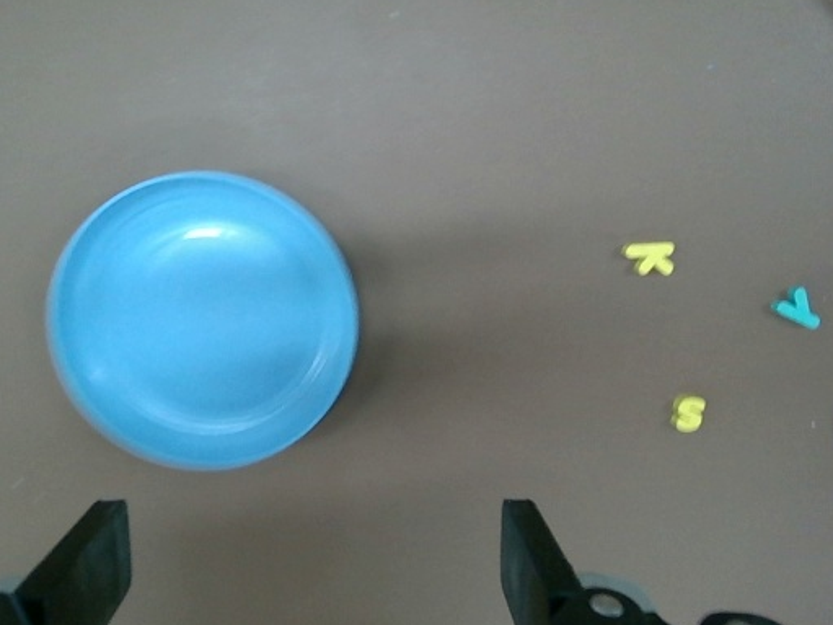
From the camera, how far is the blue plate at (206, 317)?
Options: 426 millimeters | 788 millimeters
426 millimeters
What's the blue plate at (206, 317)'s width?
Options: 98 millimeters | 24 millimeters | 48 millimeters | 200 millimeters
200 millimeters
